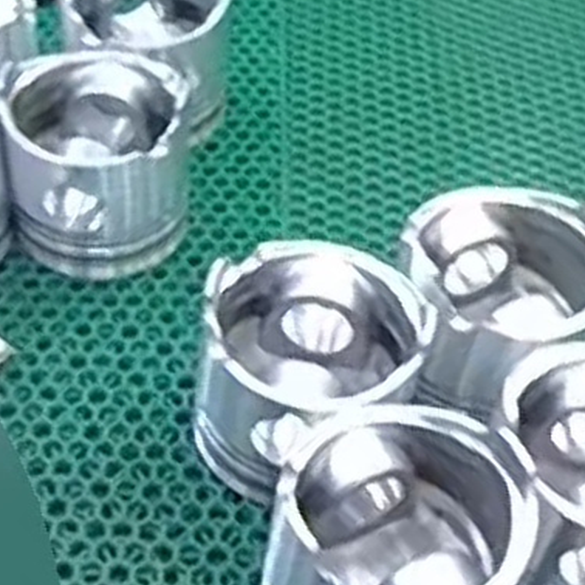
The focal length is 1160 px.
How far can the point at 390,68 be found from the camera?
74.3 cm

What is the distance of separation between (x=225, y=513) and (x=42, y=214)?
172mm

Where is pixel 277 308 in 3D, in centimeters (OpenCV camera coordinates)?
(-0.7, 0.7, 51.4)

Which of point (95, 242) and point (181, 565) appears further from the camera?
point (95, 242)

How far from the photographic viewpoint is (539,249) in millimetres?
562

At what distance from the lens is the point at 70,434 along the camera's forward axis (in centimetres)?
52.1

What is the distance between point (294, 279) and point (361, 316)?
0.03 meters

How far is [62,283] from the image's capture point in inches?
23.10

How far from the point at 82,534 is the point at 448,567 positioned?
16.2 cm

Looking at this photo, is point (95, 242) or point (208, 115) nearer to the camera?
point (95, 242)

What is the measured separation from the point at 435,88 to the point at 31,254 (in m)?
0.28

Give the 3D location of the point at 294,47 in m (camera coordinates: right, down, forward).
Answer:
(0.000, -0.152, 0.738)

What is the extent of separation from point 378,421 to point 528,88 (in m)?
0.35

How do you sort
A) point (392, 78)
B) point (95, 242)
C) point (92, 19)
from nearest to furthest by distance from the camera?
point (95, 242)
point (92, 19)
point (392, 78)

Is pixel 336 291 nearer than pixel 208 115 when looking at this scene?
Yes

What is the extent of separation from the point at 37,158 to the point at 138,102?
7.2cm

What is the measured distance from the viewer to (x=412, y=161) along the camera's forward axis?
0.69 meters

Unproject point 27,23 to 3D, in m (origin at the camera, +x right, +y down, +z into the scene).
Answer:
(-0.140, -0.141, 0.612)

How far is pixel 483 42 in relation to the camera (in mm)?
772

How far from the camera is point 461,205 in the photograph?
21.45 inches

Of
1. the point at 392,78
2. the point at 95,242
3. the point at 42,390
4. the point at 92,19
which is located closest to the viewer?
the point at 42,390

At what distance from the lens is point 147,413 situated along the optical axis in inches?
21.01

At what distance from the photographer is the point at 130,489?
50.5cm
